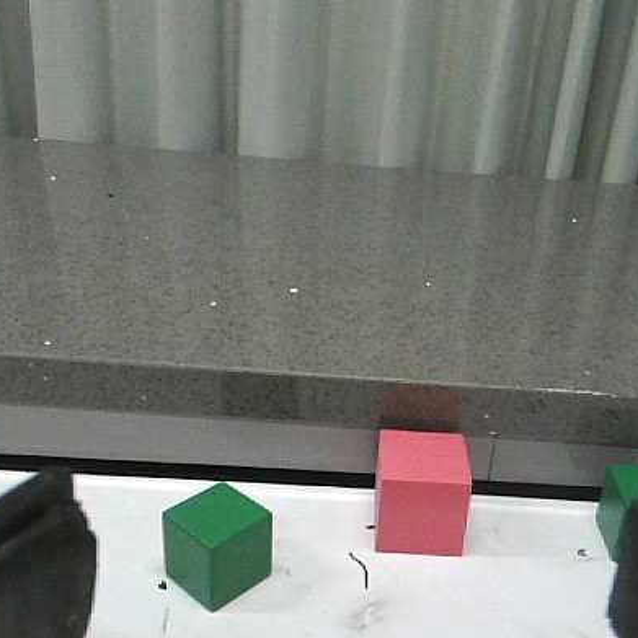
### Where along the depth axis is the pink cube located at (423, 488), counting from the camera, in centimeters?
Around 51.4 centimeters

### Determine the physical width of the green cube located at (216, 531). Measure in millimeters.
Around 75 millimeters

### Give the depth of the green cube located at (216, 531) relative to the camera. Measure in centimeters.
Around 47.3 centimeters

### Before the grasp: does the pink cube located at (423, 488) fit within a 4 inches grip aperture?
Yes

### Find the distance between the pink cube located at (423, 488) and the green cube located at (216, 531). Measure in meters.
Around 0.133 meters

